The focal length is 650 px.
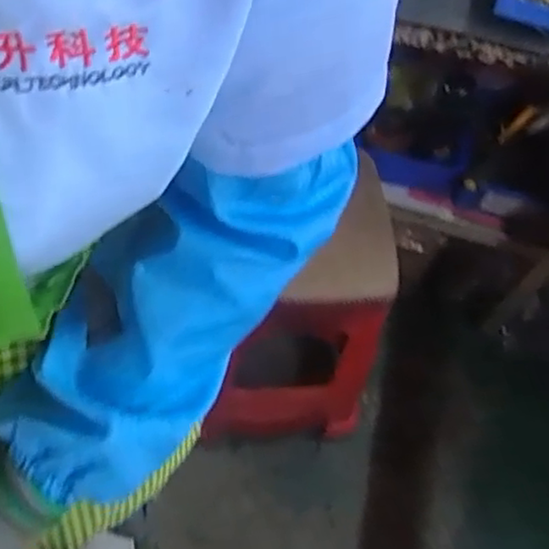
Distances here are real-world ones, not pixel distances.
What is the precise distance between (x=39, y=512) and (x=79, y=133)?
252 millimetres

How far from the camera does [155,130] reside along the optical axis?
197mm

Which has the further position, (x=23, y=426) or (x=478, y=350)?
(x=478, y=350)

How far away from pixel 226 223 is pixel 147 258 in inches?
1.96

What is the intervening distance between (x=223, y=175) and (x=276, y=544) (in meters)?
1.045

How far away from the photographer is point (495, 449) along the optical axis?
4.658 feet

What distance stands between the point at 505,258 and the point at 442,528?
0.526 metres

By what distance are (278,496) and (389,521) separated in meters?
0.205

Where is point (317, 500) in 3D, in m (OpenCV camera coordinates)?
(0.070, 0.408, 1.275)

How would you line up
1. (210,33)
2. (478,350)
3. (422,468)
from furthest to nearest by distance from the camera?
(478,350) > (422,468) > (210,33)

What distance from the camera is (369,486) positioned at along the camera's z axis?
130.7 centimetres

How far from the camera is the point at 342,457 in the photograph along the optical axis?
4.334 feet

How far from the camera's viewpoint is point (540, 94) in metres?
1.268

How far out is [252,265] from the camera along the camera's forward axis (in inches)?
13.45

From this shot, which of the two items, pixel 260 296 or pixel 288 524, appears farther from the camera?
pixel 288 524

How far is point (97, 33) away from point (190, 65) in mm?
30

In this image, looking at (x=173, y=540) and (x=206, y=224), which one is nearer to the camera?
(x=206, y=224)

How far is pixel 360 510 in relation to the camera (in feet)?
4.204

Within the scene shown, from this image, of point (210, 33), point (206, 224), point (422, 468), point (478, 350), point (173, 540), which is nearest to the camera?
point (210, 33)

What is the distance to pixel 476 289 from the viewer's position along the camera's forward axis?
147.8cm

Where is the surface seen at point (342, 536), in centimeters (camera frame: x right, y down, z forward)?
(11.3, 46.0, 125.1)

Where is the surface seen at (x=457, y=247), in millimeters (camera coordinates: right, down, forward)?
(384, -65, 1462)

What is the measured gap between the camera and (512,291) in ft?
4.680
